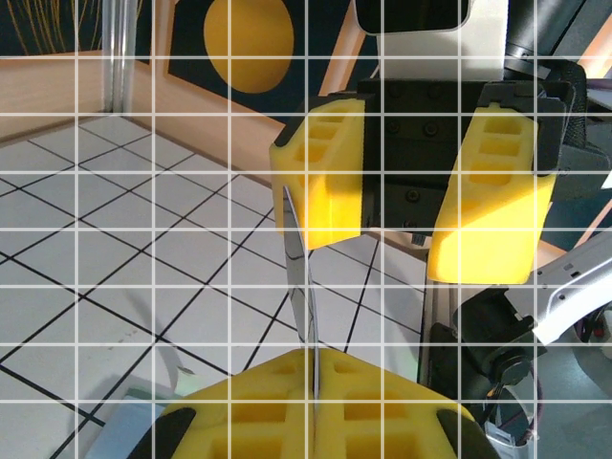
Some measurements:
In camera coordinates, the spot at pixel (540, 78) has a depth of 20.3 centimetres.
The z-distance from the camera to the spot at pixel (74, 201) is 53.8 centimetres.
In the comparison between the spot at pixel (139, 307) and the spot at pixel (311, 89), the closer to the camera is the spot at pixel (139, 307).
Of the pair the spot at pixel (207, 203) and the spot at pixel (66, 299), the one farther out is the spot at pixel (207, 203).
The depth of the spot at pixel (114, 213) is 54.5 centimetres.
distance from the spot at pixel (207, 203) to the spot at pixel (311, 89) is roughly 28.2 centimetres
